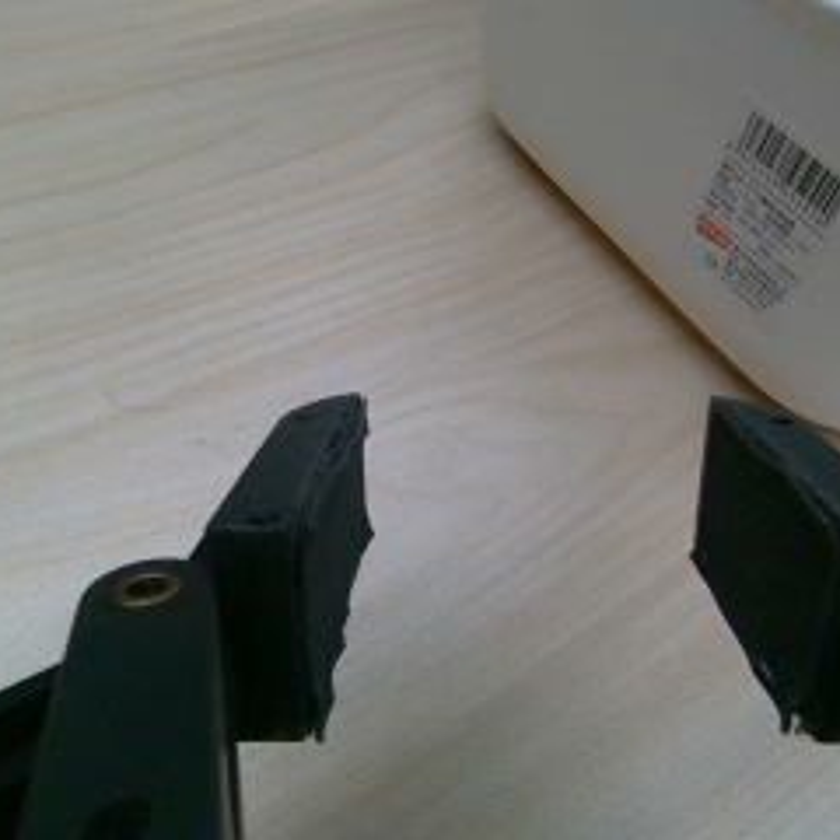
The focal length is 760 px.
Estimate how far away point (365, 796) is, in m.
0.127
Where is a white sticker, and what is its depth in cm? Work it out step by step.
Location: (778, 194)
Edges: (715, 181), (816, 252)
Apparent size = √((816 − 715)² + (252 − 181)²) = 123 px
Real size ≈ 2.5 cm
Distance = focal length × real size / apparent size = 760 × 2.5 / 123 = 15.4 cm
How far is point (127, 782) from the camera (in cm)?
4.7
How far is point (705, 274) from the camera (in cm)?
17.0
